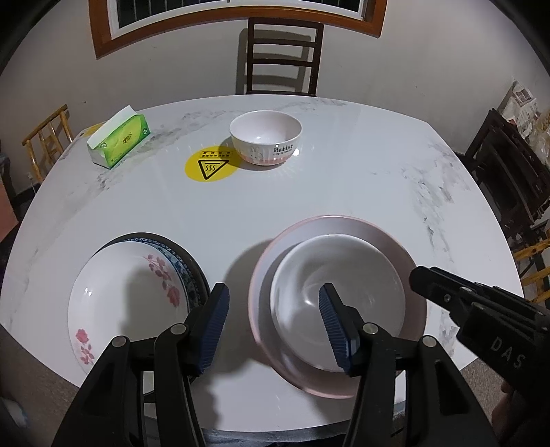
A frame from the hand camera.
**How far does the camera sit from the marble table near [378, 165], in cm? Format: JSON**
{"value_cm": 36.3}

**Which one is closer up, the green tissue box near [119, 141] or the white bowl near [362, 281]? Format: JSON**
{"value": "white bowl"}

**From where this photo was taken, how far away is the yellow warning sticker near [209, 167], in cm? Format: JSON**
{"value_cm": 33.2}

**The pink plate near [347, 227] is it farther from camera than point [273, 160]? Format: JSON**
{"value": false}

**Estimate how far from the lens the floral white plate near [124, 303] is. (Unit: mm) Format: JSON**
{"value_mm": 196}

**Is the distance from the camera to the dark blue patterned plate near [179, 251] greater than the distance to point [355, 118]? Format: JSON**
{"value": false}

